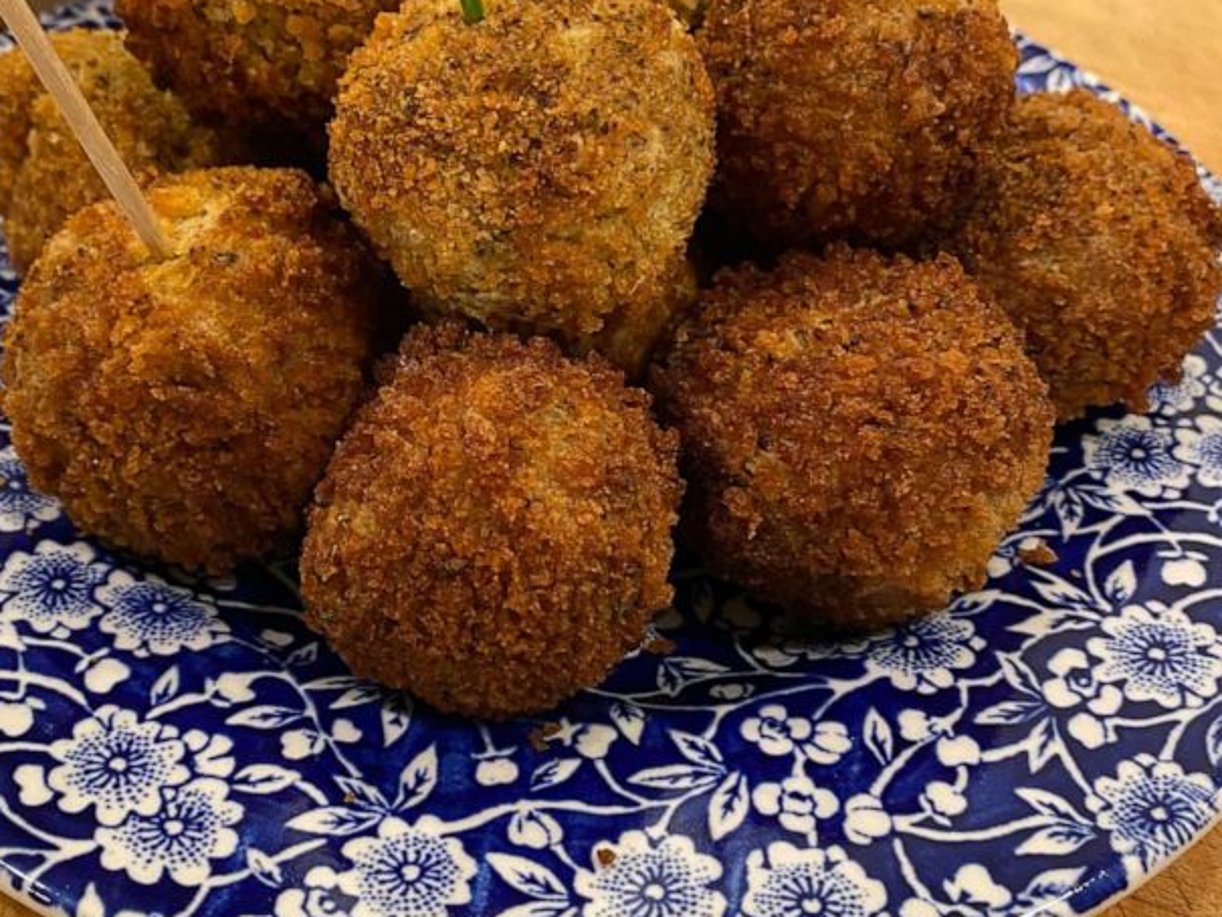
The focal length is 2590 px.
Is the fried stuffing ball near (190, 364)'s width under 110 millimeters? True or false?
True.
